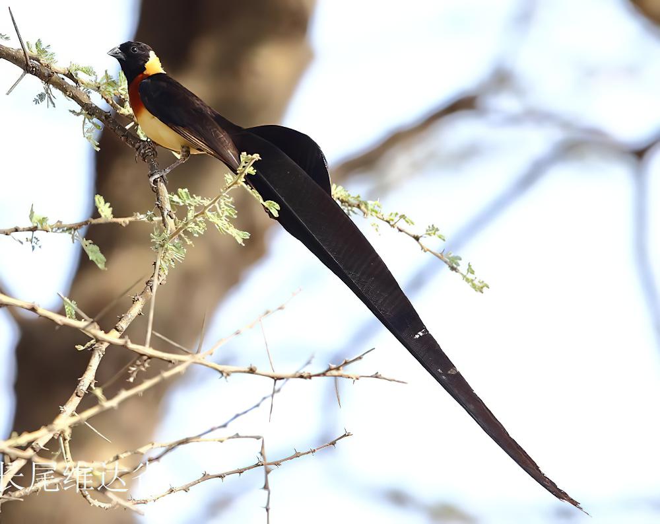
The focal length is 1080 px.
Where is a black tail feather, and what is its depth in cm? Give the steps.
Location: (369, 281)
Opposite edges: (240, 133), (581, 508)
Apparent size = √((581 - 240)² + (508 - 133)²) = 507 px
Actual size ≈ 27.9 cm
Distance from the camera = focal length × actual size / apparent size = 1080 × 27.9 / 507 = 59.4 cm
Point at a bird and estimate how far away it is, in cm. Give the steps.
Location: (303, 219)
Opposite edges: (121, 44), (583, 510)
Apparent size = √((583 - 121)² + (510 - 44)²) = 656 px
Actual size ≈ 37.2 cm
Distance from the camera = focal length × actual size / apparent size = 1080 × 37.2 / 656 = 61.2 cm
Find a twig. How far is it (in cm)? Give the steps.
Location: (238, 472)
Opposite edges: (131, 501), (351, 434)
Apparent size = √((351 - 131)² + (501 - 434)²) = 230 px
Actual size ≈ 12.0 cm
Distance from the camera = focal length × actual size / apparent size = 1080 × 12.0 / 230 = 56.3 cm
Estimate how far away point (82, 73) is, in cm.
68.9
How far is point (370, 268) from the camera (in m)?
0.594
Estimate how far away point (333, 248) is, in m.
0.597
